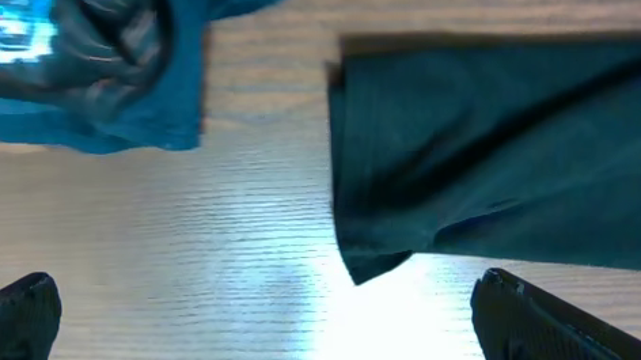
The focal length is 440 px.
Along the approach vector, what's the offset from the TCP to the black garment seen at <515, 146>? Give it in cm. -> 16.4 centimeters.
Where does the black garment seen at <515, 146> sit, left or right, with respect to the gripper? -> Right.
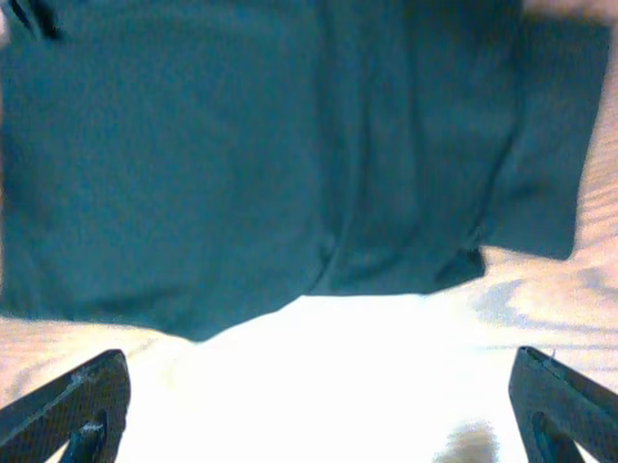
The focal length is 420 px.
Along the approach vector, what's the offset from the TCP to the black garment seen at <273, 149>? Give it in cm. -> 32.2 centimeters.
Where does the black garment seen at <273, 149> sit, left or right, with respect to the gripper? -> Left.
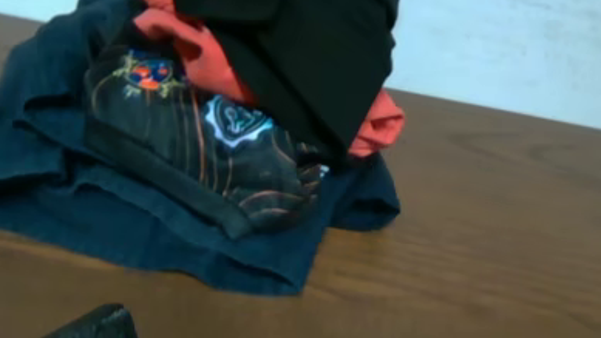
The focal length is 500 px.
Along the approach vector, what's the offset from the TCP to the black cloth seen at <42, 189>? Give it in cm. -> 19.3 centimeters.
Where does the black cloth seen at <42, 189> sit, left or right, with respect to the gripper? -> Left.
